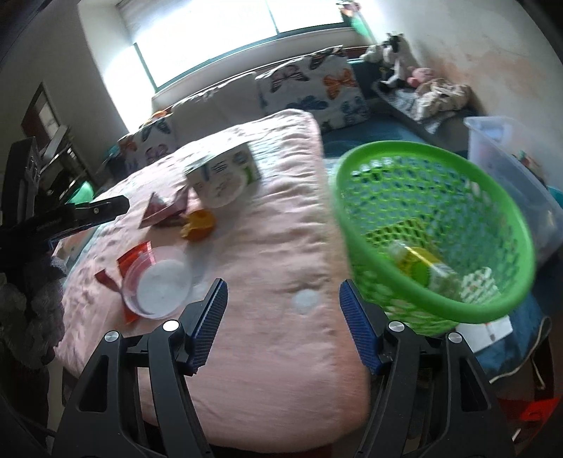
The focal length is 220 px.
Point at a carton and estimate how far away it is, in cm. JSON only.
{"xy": [225, 174], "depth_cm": 29.8}
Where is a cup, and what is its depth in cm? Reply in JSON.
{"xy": [158, 287], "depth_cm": 22.2}
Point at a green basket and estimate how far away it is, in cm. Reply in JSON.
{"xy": [436, 233], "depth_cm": 31.6}
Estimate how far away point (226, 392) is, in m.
0.134
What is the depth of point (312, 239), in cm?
21.6
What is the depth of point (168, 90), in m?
1.600
